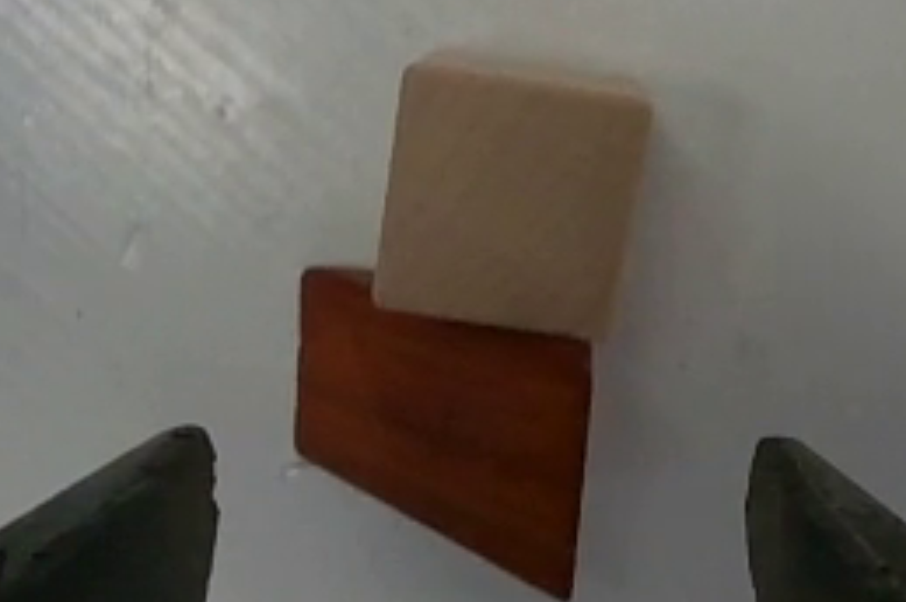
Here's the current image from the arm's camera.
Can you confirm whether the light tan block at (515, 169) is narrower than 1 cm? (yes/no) no
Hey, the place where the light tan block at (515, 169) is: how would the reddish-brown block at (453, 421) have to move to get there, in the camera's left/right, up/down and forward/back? right 0.8 cm, then up 3.1 cm, then back 1.1 cm
